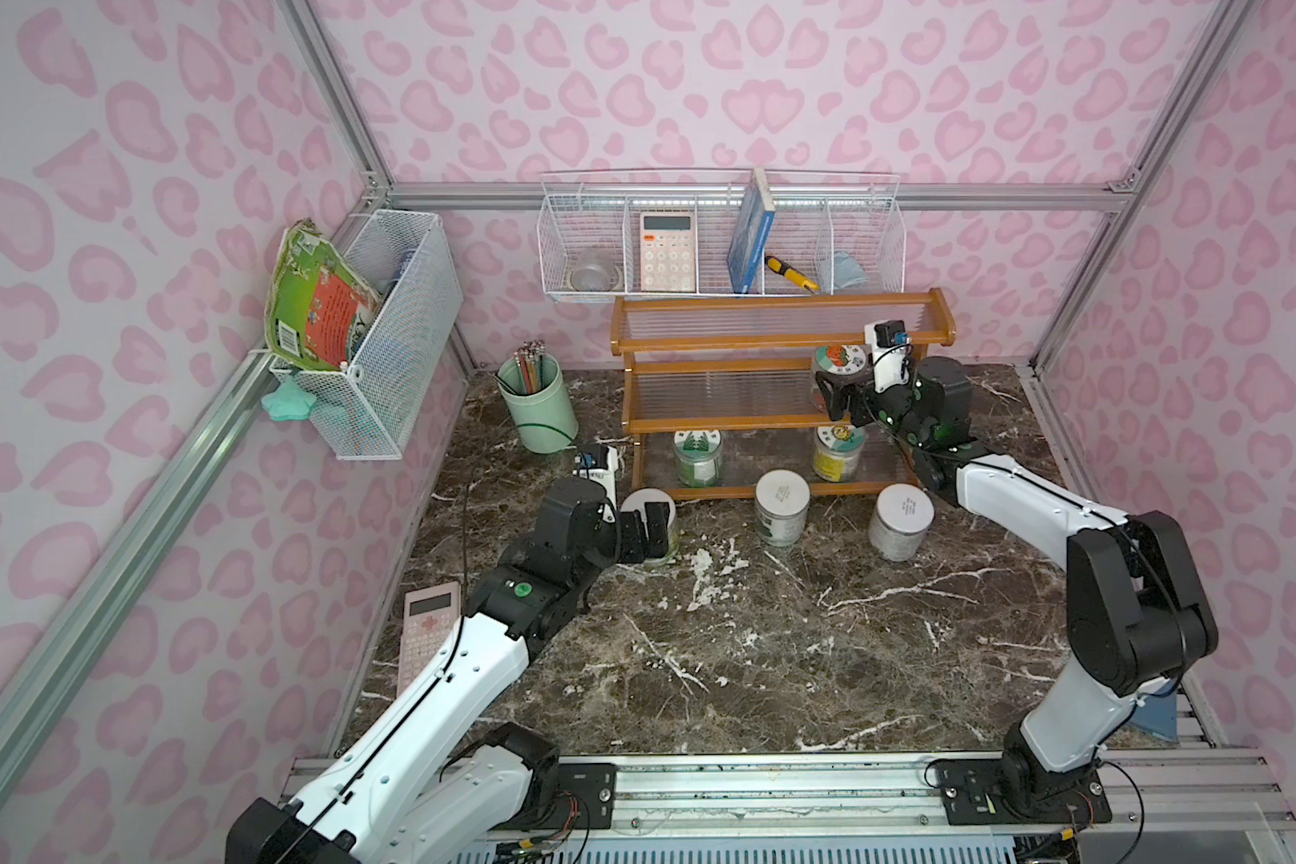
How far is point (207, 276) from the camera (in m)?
0.664
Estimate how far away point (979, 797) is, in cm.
73.8
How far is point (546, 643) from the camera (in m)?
0.568
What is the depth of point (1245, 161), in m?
0.796
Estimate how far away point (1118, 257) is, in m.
1.037
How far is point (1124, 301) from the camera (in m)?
1.035
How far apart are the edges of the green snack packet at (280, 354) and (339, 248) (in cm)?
17.4
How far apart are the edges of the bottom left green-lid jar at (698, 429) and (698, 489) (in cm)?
10.6
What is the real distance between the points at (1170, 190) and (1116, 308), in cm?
20.5
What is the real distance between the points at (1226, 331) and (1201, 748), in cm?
56.7
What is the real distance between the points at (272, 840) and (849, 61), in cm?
101.7
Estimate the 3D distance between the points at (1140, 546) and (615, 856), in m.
0.670
